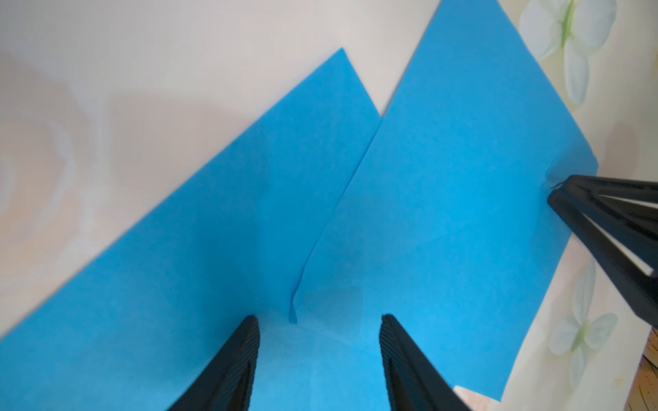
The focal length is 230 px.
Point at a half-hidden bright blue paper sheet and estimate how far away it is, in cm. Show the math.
Location: (120, 341)
Edge pixels: (154, 209), (245, 315)
Size in pixels = √((245 - 154)² + (315 - 209)²) = 140 px
True size ≈ 5.0 cm
Depth = focal length · true size / size in pixels = 230 · 5.0 / 140 = 8.2 cm
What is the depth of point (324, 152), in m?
0.10
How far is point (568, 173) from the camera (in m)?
0.16
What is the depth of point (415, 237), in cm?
11.9
